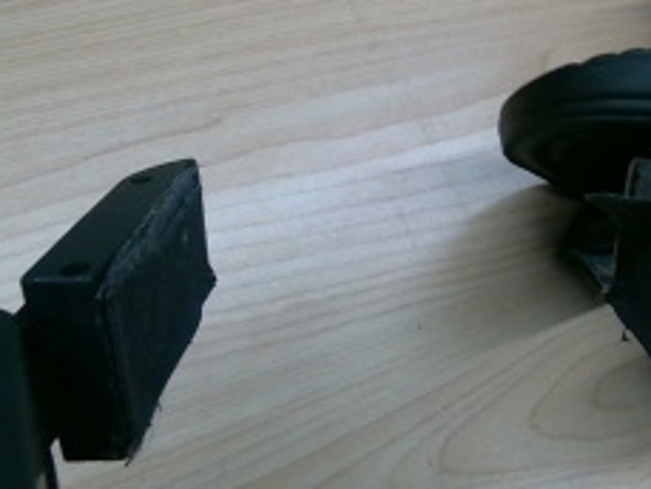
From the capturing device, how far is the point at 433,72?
23.5 cm

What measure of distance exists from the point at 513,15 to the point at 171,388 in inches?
7.80

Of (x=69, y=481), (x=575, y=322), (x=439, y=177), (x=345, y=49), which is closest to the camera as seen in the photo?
(x=69, y=481)

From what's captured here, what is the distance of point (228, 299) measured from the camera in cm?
18.9

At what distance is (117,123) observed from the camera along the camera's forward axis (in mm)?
215

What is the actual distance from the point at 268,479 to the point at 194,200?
0.307 feet

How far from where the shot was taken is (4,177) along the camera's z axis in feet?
0.667

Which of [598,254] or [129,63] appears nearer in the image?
[598,254]

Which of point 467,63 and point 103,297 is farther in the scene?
point 467,63

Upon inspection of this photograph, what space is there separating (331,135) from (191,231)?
0.405ft

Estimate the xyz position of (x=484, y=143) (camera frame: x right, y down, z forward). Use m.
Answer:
(0.058, -0.037, 0.221)

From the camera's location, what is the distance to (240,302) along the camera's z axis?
189mm

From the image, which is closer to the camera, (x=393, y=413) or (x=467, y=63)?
(x=393, y=413)

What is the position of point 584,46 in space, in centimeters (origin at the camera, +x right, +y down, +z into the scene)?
(10.8, -8.3, 24.7)

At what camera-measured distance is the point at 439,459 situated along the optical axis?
0.172 metres

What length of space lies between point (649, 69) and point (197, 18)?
16.7 cm

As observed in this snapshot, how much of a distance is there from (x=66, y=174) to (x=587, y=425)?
0.588 ft

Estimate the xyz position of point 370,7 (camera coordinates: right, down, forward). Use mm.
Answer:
(19, -97, 248)

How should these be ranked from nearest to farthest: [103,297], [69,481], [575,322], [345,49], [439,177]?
[103,297] < [69,481] < [575,322] < [439,177] < [345,49]

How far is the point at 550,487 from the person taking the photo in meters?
0.170

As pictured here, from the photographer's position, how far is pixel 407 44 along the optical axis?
0.240m

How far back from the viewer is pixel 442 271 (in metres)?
0.197
